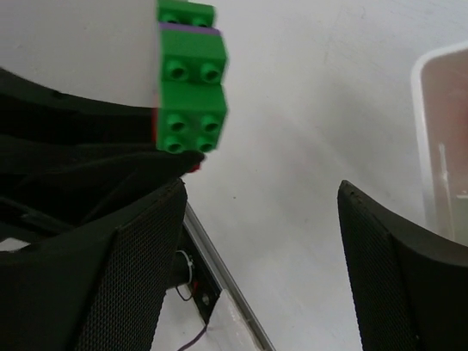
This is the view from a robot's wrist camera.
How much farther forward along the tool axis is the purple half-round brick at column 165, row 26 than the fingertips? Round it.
~7 cm
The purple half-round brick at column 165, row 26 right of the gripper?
No
